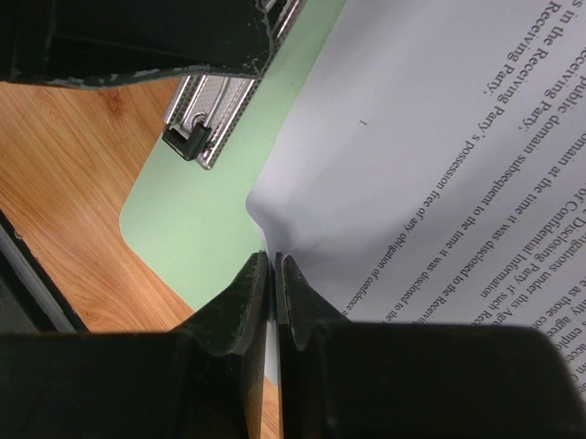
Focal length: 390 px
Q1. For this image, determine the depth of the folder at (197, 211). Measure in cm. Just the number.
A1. 16.6

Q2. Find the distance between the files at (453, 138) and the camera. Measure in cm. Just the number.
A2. 12.0

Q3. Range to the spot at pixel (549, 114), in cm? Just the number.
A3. 11.1

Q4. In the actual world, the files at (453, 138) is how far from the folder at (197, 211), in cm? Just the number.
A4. 10.2

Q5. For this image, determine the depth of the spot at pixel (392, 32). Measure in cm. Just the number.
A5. 11.9

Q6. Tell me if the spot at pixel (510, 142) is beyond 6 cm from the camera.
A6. yes

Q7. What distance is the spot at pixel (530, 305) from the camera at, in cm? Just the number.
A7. 12.7

